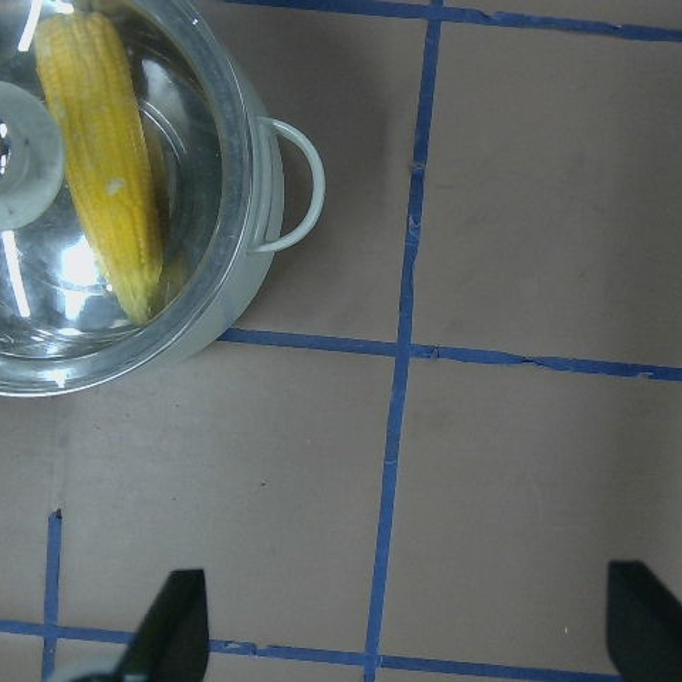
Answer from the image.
Is the lid at <24, 299> to the gripper's left or to its right? -> left
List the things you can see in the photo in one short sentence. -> There is a pot with a clear lid, an ear of corn, a surface marked with blue lines, and dark gripper fingers at the bottom edge.
Find the depth of the lid at <24, 299>. -> about 39.8 cm
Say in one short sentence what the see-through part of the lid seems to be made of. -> It seems to be made of glass.
Find how much the corn at <111, 185> is above or below the end effector axis, per the wrist camera. -> up 12.8 cm
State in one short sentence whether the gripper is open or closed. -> The gripper is open.
wrist cam says up or down from the tool axis for the lid at <24, 299>? -> up
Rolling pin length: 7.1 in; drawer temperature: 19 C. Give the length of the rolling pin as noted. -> 7.1 in
